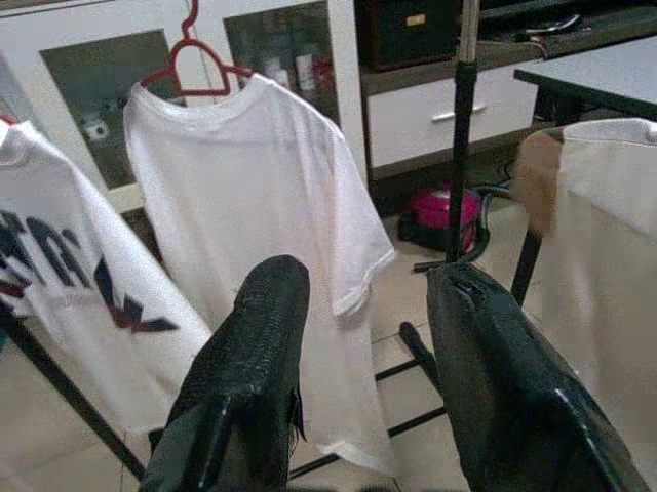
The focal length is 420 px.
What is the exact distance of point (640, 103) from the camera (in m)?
0.506

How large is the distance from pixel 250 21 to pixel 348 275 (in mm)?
681

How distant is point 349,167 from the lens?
435 millimetres

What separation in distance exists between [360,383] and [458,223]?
0.323 m

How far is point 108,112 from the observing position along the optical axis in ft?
2.972

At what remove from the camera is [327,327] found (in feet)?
1.952

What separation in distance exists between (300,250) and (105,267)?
0.220 meters

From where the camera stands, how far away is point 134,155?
57.2 centimetres

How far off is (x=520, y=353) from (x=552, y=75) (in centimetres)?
68.0

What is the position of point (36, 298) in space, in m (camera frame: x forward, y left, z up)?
(0.549, 0.390, -0.070)

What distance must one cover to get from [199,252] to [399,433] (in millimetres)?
586

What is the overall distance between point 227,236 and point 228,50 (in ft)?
1.665

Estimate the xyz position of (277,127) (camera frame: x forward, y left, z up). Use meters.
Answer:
(0.441, 0.056, 0.125)

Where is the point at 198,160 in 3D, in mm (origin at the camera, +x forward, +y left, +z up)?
(521, 165, 107)

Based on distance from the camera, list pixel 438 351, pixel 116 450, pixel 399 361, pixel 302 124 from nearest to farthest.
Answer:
pixel 438 351
pixel 302 124
pixel 116 450
pixel 399 361

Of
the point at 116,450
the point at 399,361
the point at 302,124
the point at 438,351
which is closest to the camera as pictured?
the point at 438,351

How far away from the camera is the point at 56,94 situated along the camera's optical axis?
32.85 inches

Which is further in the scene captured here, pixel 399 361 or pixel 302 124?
pixel 399 361

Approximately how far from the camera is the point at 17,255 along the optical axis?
0.510m

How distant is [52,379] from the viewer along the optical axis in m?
0.588

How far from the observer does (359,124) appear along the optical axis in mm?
1061

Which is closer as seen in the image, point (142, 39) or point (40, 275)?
point (40, 275)

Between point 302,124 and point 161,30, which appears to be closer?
point 302,124
